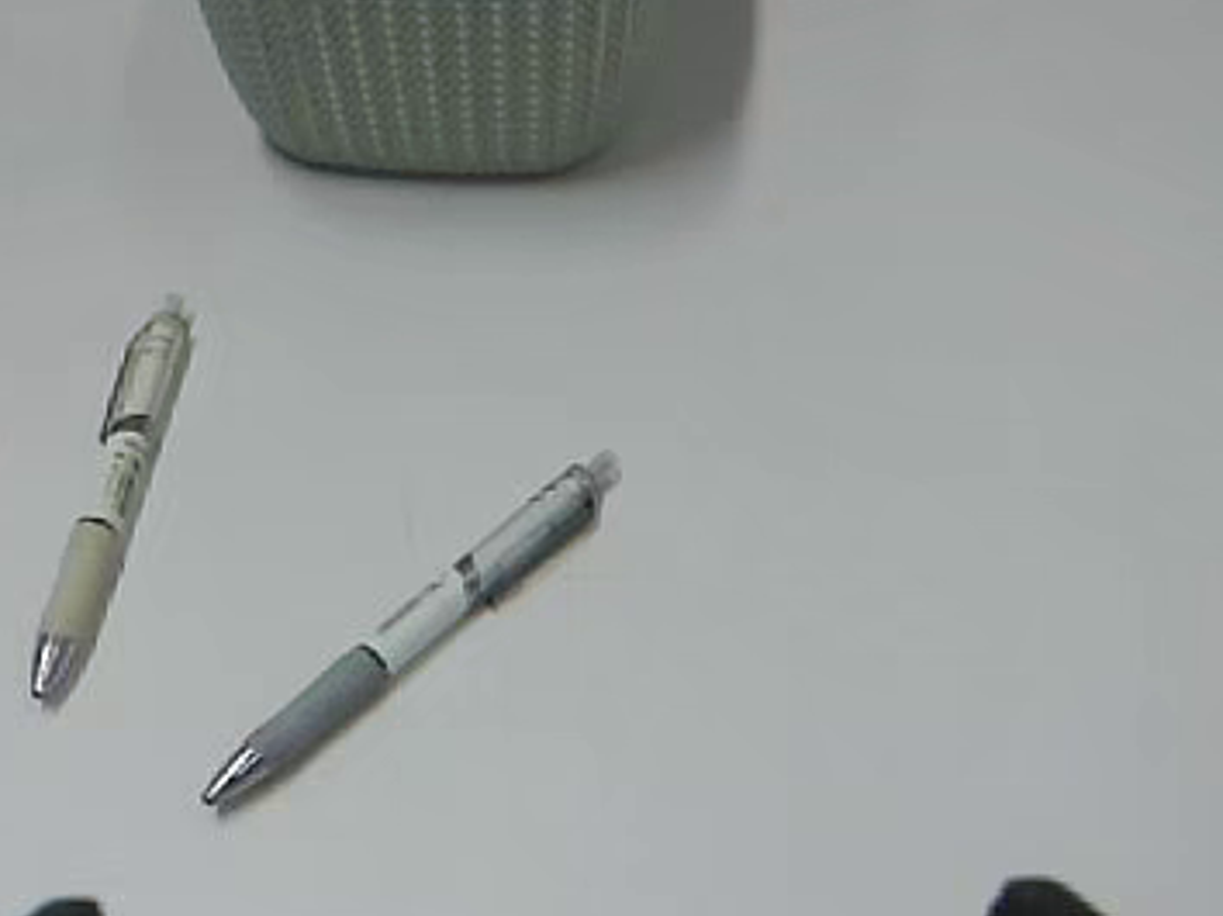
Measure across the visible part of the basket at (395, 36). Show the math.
True size: about 12.9 cm
Edges: (215, 38), (654, 38)
Size in the image = 654 - 215 = 439 px
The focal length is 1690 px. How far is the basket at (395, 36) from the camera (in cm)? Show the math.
Distance = focal length * true size / size in the image = 1690 * 12.9 / 439 = 49.7 cm
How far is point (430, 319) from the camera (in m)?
0.49
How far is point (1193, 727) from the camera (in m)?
0.40
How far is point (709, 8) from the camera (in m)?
0.59
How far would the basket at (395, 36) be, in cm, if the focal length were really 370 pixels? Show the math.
Distance = focal length * true size / size in the image = 370 * 12.9 / 439 = 10.9 cm
